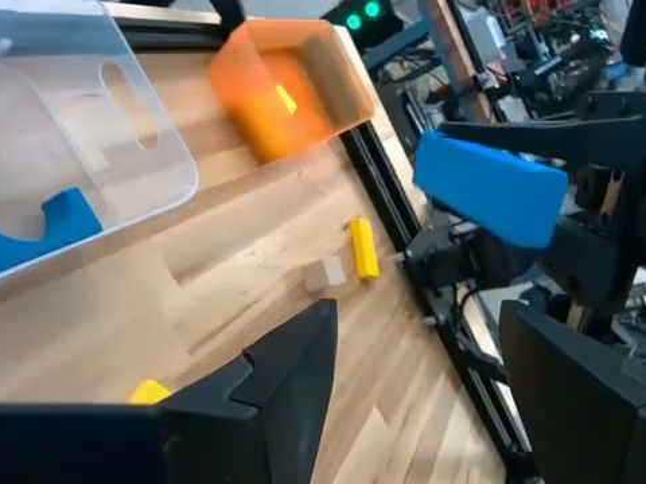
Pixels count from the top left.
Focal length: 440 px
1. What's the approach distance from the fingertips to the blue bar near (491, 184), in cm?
5.8 cm
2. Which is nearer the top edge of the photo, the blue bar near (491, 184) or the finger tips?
the blue bar near (491, 184)
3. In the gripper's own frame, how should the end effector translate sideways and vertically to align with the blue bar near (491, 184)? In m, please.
right by 0.027 m, up by 0.023 m
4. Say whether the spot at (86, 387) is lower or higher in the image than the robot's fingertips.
lower
